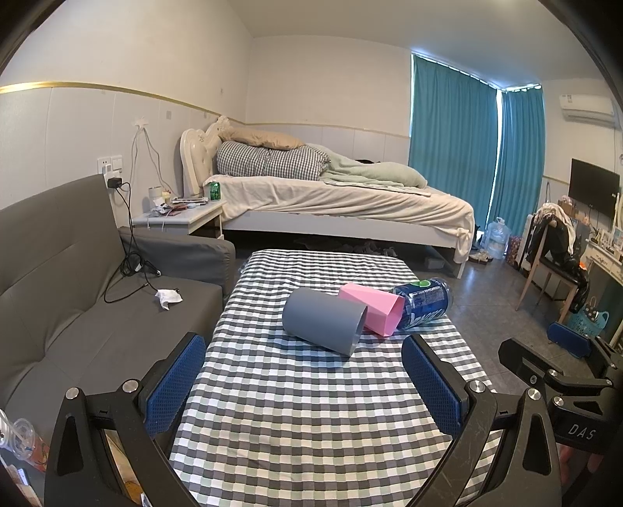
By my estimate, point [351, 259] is 60.0 cm from the camera.
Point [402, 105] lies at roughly 238.7 cm from the camera.
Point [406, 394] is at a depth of 24.1 cm.
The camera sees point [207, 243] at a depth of 83.4 cm.
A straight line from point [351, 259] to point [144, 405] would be 57.5 cm long.
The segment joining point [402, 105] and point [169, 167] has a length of 281.6 cm.
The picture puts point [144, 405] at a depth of 5.6 cm.
